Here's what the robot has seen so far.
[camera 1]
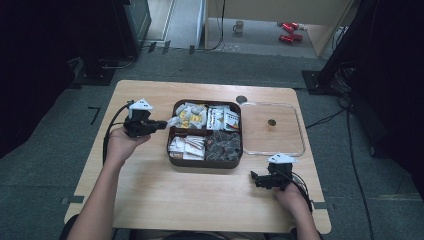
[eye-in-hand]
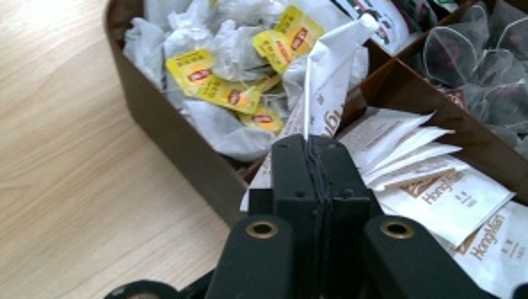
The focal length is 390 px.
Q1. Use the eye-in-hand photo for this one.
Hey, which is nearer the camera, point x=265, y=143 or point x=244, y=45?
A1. point x=265, y=143

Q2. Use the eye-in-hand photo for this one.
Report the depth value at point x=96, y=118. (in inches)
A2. 9.5 inches

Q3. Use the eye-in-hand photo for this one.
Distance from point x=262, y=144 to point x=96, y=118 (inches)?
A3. 4.7 inches

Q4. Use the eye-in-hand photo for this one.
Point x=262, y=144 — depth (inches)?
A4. 7.1 inches

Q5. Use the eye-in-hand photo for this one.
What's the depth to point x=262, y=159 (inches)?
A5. 7.2 inches

